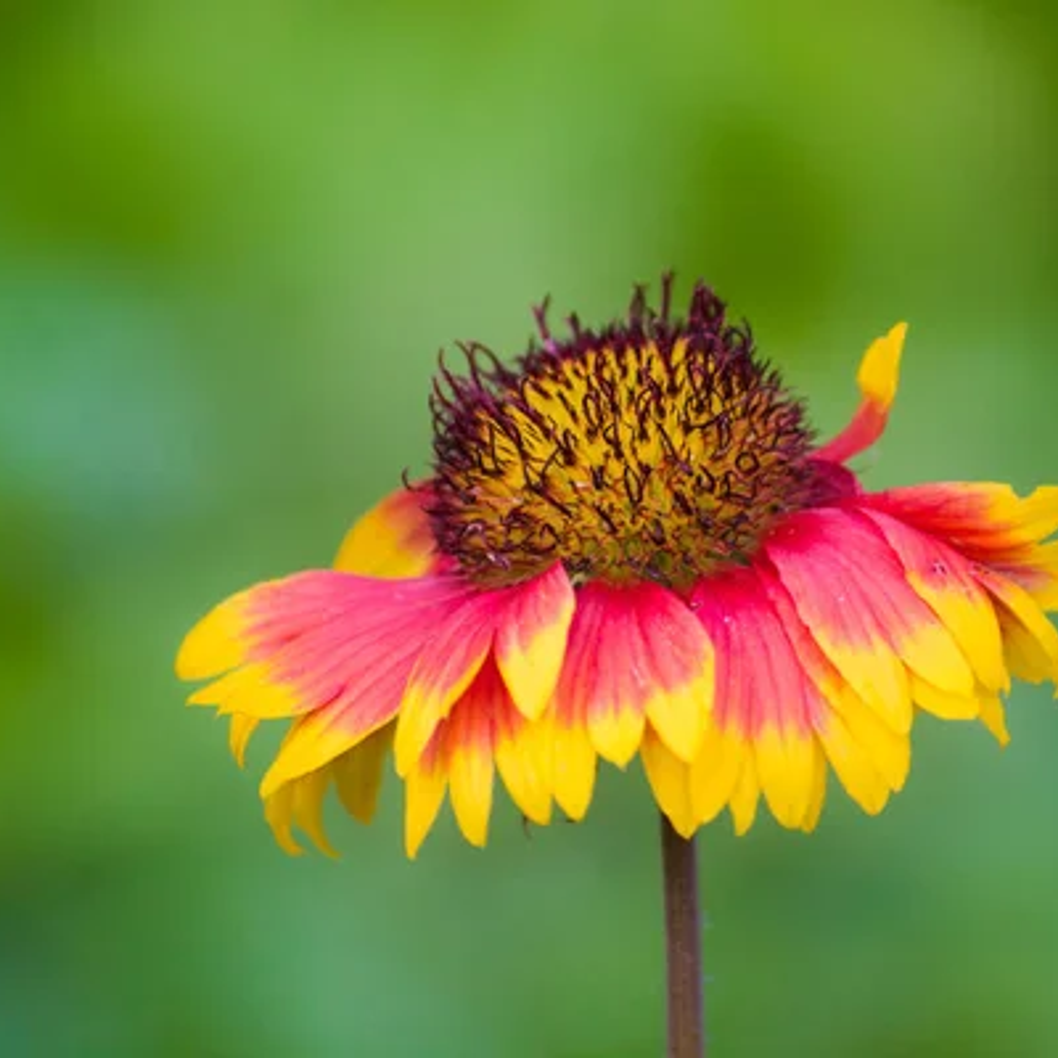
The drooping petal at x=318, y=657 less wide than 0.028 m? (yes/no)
yes
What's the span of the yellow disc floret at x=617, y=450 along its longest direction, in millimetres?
25 mm
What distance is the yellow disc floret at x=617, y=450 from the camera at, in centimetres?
18.1 cm
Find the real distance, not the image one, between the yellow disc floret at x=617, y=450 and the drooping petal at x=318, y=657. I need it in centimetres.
2.4 cm
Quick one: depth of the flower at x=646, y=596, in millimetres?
174 mm
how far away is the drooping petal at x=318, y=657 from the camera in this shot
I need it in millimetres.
179 mm
